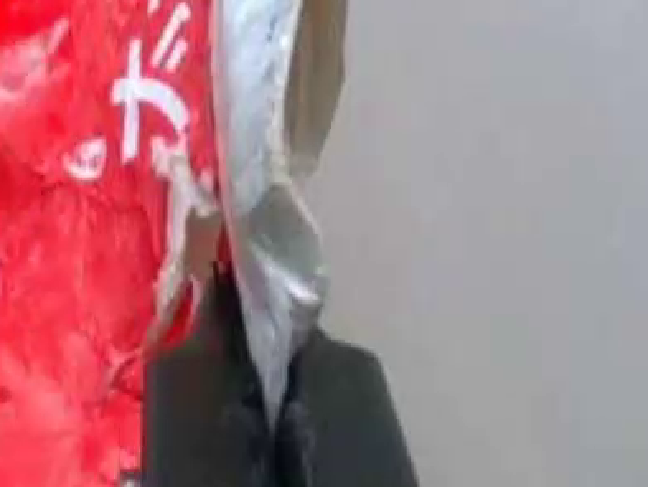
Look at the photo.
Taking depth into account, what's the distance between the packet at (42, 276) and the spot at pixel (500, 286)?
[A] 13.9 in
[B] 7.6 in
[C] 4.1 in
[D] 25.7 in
D
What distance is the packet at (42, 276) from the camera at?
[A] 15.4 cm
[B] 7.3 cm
A
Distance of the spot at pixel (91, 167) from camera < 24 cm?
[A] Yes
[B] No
A
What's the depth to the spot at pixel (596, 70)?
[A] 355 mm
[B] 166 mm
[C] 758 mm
C
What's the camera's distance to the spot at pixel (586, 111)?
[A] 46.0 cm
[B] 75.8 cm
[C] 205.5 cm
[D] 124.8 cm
B
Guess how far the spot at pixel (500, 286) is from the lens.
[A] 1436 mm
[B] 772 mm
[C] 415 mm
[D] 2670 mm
B
